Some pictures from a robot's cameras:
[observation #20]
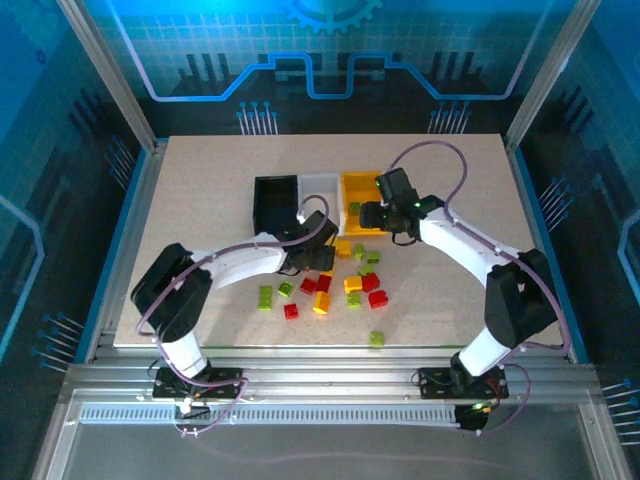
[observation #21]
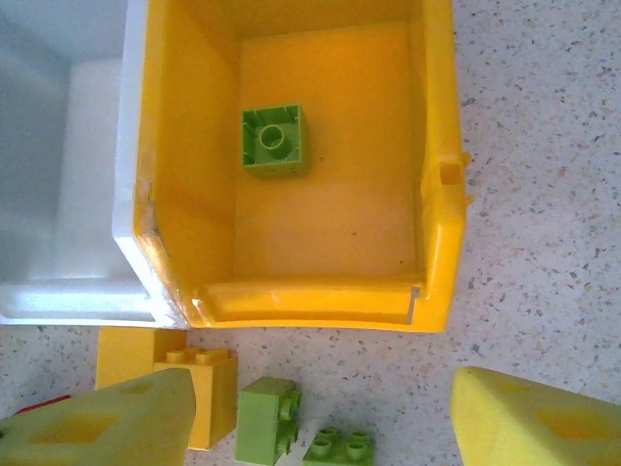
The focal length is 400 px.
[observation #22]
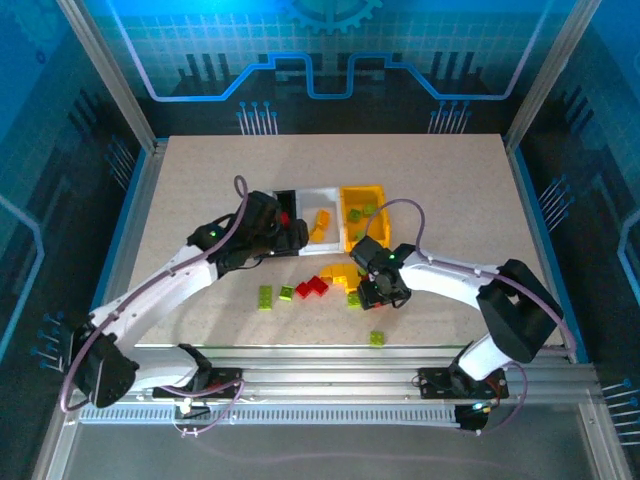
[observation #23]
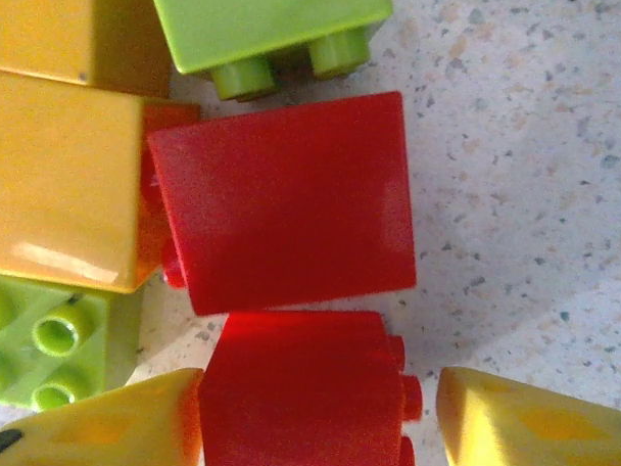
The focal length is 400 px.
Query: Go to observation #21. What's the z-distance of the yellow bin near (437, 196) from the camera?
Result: 134 millimetres.
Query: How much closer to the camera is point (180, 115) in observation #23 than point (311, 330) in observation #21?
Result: 138 millimetres.
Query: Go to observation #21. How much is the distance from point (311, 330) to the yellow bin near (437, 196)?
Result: 110 millimetres.
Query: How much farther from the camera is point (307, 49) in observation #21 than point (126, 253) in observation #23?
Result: 168 millimetres.
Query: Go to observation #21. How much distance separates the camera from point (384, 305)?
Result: 162 millimetres.
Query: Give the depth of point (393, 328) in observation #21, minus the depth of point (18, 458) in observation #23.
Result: 106 millimetres.
